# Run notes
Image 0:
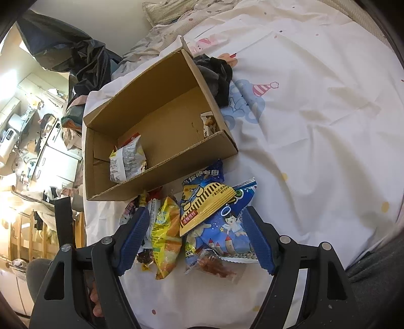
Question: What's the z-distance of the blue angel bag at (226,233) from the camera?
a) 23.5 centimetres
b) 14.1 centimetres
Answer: b)

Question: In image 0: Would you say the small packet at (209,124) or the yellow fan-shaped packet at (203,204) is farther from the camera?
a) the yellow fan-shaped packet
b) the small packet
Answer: b)

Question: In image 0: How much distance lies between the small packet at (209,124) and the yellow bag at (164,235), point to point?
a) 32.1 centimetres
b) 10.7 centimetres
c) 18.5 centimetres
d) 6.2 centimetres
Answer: c)

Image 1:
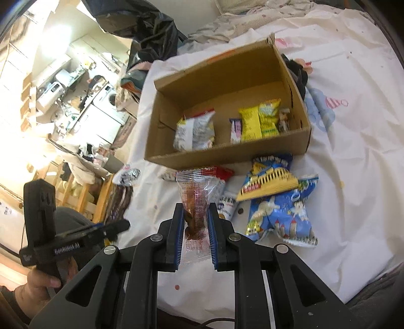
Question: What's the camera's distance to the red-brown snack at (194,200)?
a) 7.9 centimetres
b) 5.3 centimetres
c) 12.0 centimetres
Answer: c)

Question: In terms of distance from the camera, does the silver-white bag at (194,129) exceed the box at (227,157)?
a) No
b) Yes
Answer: b)

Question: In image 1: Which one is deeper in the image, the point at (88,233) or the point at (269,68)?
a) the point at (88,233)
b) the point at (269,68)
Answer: b)

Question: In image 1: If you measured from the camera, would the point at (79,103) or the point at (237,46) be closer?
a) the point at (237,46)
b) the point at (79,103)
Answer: a)

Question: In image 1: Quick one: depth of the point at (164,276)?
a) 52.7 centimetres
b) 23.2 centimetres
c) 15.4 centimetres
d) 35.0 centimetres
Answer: b)

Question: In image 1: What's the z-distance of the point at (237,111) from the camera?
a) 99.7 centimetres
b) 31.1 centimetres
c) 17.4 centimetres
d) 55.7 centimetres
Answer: b)

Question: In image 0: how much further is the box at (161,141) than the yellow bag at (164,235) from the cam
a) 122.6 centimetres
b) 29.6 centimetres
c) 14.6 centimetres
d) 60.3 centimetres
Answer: c)

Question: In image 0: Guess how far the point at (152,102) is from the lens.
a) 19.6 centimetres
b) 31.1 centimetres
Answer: b)

